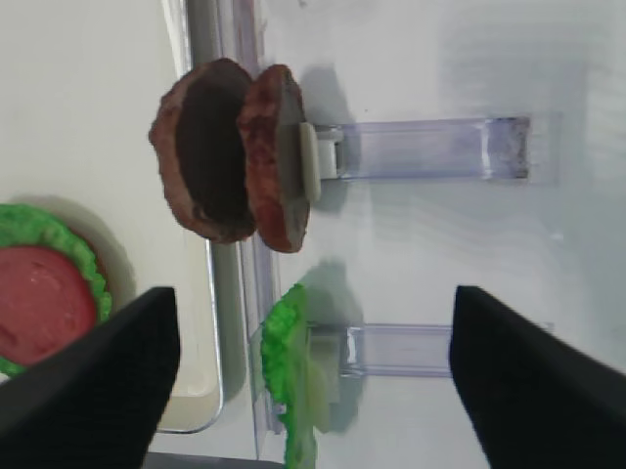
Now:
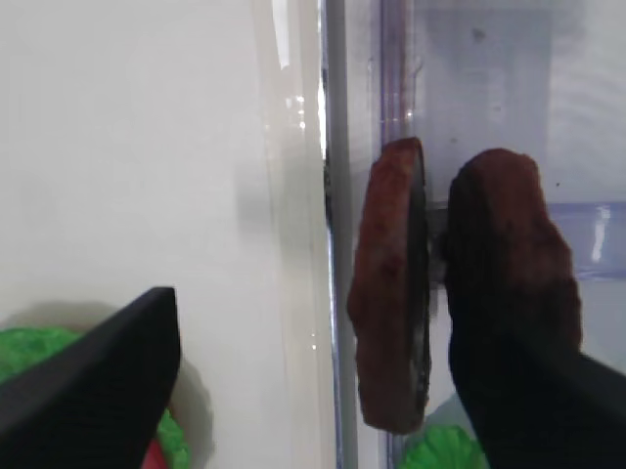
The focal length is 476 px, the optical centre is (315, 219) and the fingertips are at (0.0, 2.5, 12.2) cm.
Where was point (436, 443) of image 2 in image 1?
[290, 298]
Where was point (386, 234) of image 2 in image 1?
[173, 96]
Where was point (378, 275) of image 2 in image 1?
[163, 116]
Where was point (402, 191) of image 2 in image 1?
[191, 76]
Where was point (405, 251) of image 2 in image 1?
[181, 104]
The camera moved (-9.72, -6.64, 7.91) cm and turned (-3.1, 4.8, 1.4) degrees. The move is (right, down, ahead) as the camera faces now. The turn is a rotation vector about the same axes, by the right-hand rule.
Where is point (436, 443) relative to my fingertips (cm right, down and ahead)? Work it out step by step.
Same point in image 1: (290, 298)
Lens distortion: small
Without the rotation = (290, 298) rotated by (3.1, -4.8, -1.4) degrees = (252, 273)
Disparity in x = 252 - 436 = -184 px
Pixels from centre = 252 - 315 = -63 px
Depth = (focal length * move right - pixels from centre * move ahead) / disparity = (476 * (-9.72) - (-63) * 7.91) / (-184) = (-4626.72 - (-498.33)) / (-184) = -4128.39 / (-184) = 22.4 cm
Right of the camera ~ 5.6 cm
Down from the camera ~ 10.4 cm
Offset = (right, down, depth) - fingertips = (5.6, 10.4, 22.4) - (0.0, 2.5, 12.2) = (5.6, 7.9, 10.2) cm
Between the fingers? no
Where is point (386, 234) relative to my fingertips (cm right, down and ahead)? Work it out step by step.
Same point in image 1: (173, 96)
Lens distortion: small
Without the rotation = (173, 96) rotated by (3.1, -4.8, -1.4) degrees = (122, 68)
Disparity in x = 122 - 386 = -264 px
Pixels from centre = 122 - 315 = -193 px
Depth = (focal length * move right - pixels from centre * move ahead) / disparity = (476 * (-9.72) - (-193) * 7.91) / (-264) = (-4626.72 - (-1526.63)) / (-264) = -3100.09 / (-264) = 11.7 cm
Right of the camera = (x - centre x) * depth / focal length = (386 - 315) * 11.7 / 476 = 1.7 cm
Down from the camera = (y - centre y) * depth / focal length = (234 - 219) * 11.7 / 476 = 0.4 cm
Offset = (right, down, depth) - fingertips = (1.7, 0.4, 11.7) - (0.0, 2.5, 12.2) = (1.7, -2.1, -0.5) cm
Between the fingers? no
